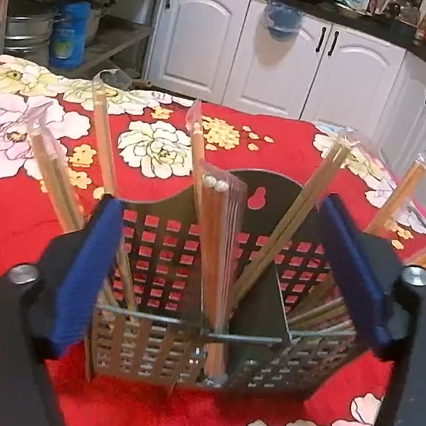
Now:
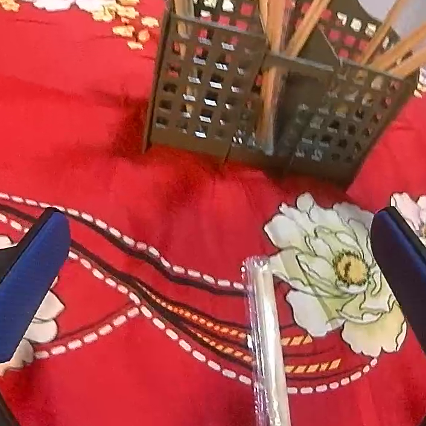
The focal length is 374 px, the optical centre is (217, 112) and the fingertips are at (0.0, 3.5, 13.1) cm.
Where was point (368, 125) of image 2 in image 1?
[325, 364]
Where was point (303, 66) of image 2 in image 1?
[246, 340]
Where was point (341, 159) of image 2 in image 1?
[298, 383]
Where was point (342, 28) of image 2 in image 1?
[305, 254]
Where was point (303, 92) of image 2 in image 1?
[249, 350]
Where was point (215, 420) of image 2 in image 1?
out of view
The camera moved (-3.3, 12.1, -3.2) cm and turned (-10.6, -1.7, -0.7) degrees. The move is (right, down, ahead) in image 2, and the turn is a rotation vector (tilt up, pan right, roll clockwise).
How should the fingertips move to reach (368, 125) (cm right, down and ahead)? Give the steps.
In image 1: (325, 364)
Lens distortion: too large to triangulate
Depth by eye: about 25.9 cm
Right of the camera: about 11.1 cm
Down from the camera: about 1.0 cm
Offset = (right, down, depth) - fingertips = (11.1, 1.0, 25.9) - (0.0, 3.5, 13.1) = (11.1, -2.5, 12.8) cm
Would closing now pinch that exact spot? no
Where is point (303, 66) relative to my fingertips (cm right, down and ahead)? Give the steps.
In image 1: (246, 340)
Lens distortion: too large to triangulate
Depth by eye: about 23.0 cm
Right of the camera = (x - centre x) * depth / focal length = (303 - 217) * 23.0 / 374 = 5.3 cm
Down from the camera = (y - centre y) * depth / focal length = (66 - 112) * 23.0 / 374 = -2.8 cm
Offset = (right, down, depth) - fingertips = (5.3, -2.8, 23.0) - (0.0, 3.5, 13.1) = (5.3, -6.3, 9.9) cm
Would closing now pinch that exact spot? no
